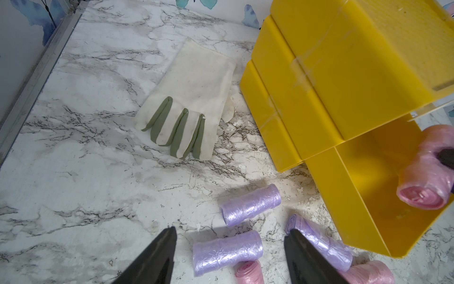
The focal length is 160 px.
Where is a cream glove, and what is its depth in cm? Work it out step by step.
Position in the image: (191, 98)
Edges: (156, 85), (221, 116)
Apparent size = √((221 - 156)² + (116 - 85)²) = 72 px
Real size ≈ 14.0 cm
Depth = focal length × real size / apparent size = 160 × 14.0 / 72 = 31.1 cm
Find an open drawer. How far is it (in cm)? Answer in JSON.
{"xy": [356, 197], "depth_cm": 18.8}
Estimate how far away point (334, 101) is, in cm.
17.6
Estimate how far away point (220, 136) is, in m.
0.31
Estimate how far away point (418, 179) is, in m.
0.18
